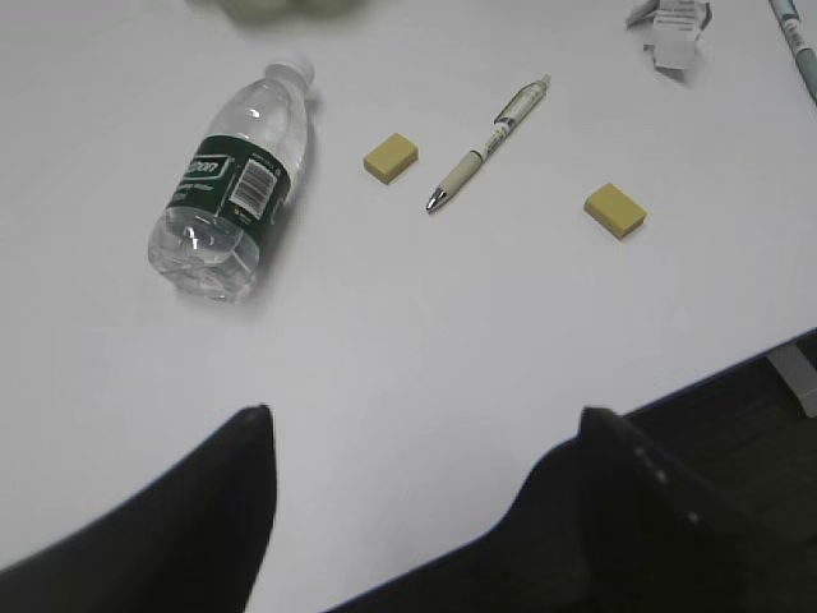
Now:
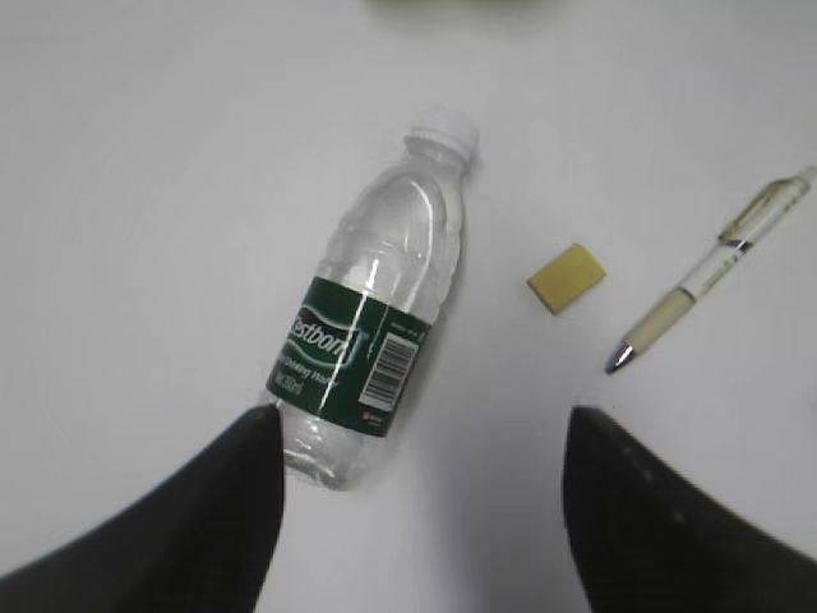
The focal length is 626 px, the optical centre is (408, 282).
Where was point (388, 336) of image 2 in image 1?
[250, 161]
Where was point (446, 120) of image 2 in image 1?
[289, 60]
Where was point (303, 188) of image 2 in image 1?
[196, 133]
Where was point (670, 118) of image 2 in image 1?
[451, 66]
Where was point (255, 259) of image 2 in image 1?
[160, 179]
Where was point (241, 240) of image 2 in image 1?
[149, 169]
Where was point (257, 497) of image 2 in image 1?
on the gripper
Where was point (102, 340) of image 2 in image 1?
[35, 246]
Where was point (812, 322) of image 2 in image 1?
[568, 163]
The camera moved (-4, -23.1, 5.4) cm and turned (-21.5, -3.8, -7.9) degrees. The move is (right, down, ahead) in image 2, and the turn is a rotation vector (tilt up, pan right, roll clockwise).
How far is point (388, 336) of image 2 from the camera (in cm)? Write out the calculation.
Same point in image 1: (250, 161)
Lens distortion: small
With the camera's turn undone = (250, 161) rotated by (21.5, 3.8, 7.9) degrees = (310, -134)
Shift in y = -134 - 336 = -470 px
Pixels from centre = -134 - 282 = -416 px
Depth = (focal length · move down - pixels from centre · move ahead) / shift = (626 · (-23.1) - (-416) · 5.4) / (-470) = (-14460.6 - (-2246.4)) / (-470) = -12214.2 / (-470) = 26.0 cm
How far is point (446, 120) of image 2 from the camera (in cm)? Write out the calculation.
Same point in image 1: (289, 60)
Lens distortion: small
With the camera's turn undone = (289, 60) rotated by (21.5, 3.8, 7.9) degrees = (365, -274)
Shift in y = -274 - 120 = -394 px
Pixels from centre = -274 - 282 = -556 px
Depth = (focal length · move down - pixels from centre · move ahead) / shift = (626 · (-23.1) - (-556) · 5.4) / (-394) = (-14460.6 - (-3002.4)) / (-394) = -11458.2 / (-394) = 29.1 cm
